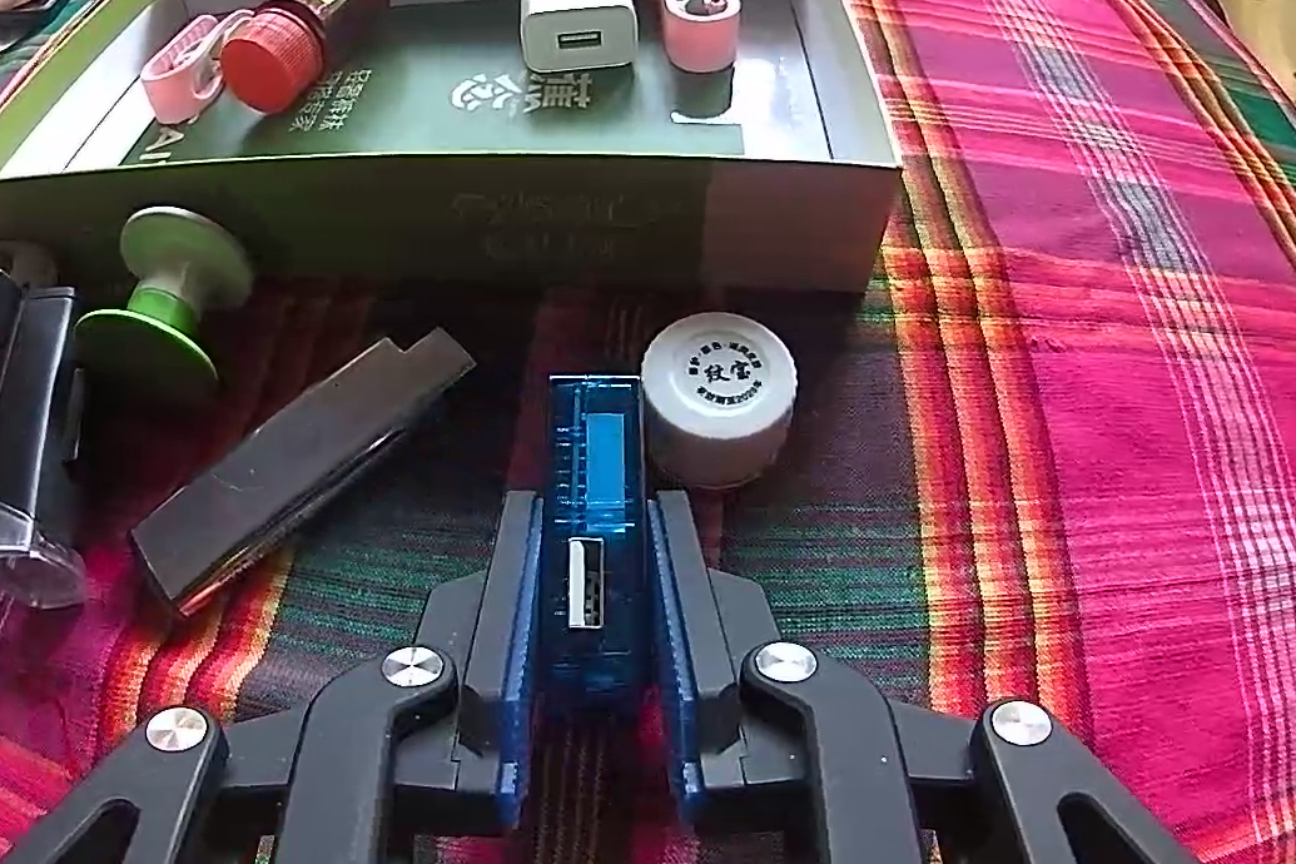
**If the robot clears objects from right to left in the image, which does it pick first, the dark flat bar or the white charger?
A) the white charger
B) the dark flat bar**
A) the white charger

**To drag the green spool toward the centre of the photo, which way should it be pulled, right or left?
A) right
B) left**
A) right

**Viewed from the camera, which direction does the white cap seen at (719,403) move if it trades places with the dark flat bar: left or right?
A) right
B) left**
B) left

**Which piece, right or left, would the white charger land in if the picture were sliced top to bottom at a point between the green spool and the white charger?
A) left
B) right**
B) right

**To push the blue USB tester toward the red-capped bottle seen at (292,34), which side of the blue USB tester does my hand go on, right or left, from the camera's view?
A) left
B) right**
B) right

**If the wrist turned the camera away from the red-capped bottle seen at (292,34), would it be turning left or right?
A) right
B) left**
A) right

